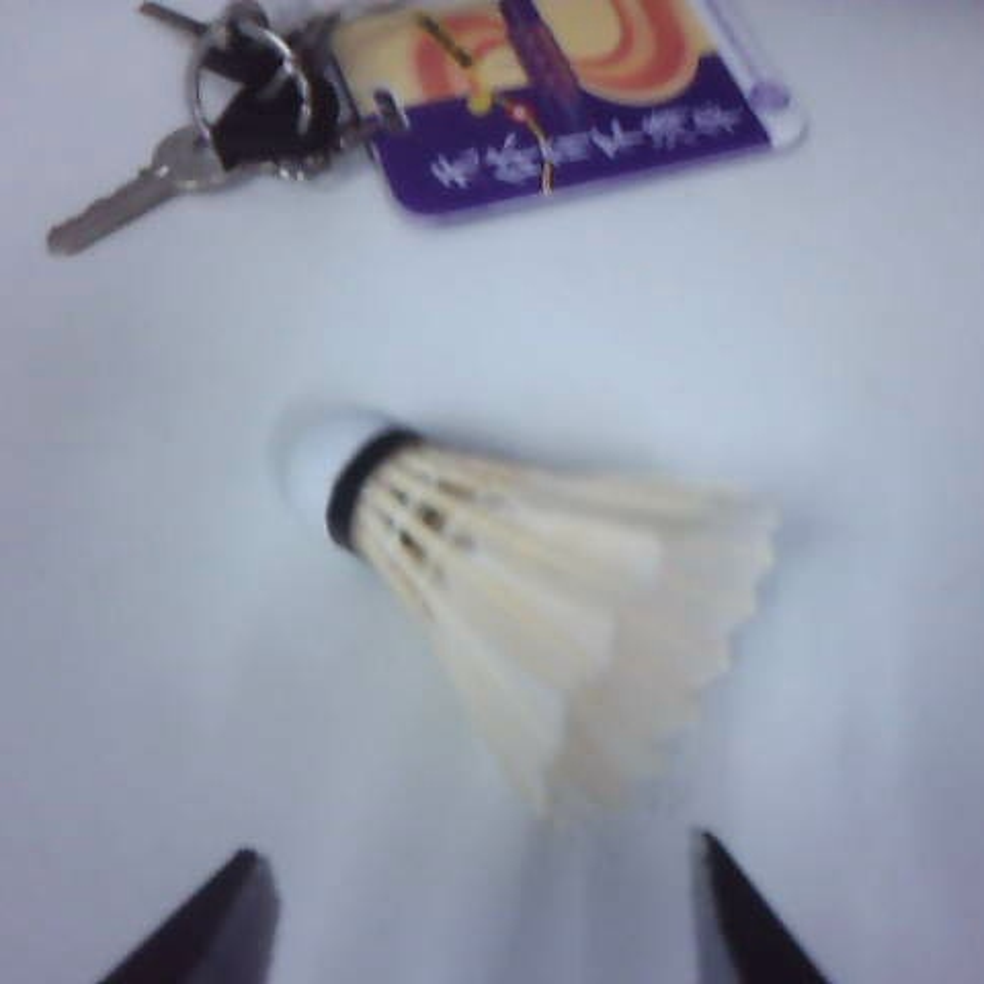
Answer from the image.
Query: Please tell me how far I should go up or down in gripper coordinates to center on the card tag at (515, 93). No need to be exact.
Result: 54 mm up.
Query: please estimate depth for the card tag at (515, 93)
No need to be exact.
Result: About 234 mm.
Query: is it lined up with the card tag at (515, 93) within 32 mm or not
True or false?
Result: False.
